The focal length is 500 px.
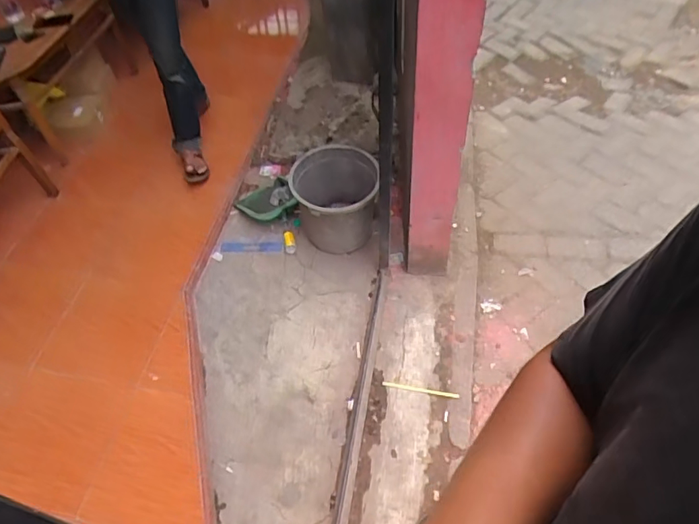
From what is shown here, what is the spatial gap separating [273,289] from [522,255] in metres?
0.965

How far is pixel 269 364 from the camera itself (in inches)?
65.92

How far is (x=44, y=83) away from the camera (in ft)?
6.531

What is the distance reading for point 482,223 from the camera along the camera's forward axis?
2032mm

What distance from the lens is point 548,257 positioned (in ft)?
6.322

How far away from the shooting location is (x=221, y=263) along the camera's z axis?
73.51 inches

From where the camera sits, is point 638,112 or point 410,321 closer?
point 410,321

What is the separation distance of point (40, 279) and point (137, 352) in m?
0.561

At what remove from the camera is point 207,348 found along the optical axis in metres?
1.697

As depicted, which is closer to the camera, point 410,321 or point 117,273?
point 410,321

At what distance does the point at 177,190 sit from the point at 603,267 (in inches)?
65.98

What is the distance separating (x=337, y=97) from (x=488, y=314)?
105.4 centimetres

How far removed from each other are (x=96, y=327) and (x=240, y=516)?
0.780 m

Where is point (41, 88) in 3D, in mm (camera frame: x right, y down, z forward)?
(-1179, -663, 1909)

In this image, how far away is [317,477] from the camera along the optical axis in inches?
57.03

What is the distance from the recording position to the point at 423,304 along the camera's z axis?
1789 millimetres

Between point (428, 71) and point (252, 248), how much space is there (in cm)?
109.6

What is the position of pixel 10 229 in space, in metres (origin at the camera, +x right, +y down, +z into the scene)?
(-1.261, -0.121, 1.856)

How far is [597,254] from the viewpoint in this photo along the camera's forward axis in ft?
6.266

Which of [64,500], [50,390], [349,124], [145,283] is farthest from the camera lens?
[349,124]

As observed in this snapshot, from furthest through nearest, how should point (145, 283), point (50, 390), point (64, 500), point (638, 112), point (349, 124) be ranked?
point (638, 112), point (349, 124), point (145, 283), point (50, 390), point (64, 500)

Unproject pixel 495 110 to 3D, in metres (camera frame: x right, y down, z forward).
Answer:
(0.735, -0.765, 2.515)

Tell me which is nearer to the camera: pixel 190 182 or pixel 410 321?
pixel 410 321
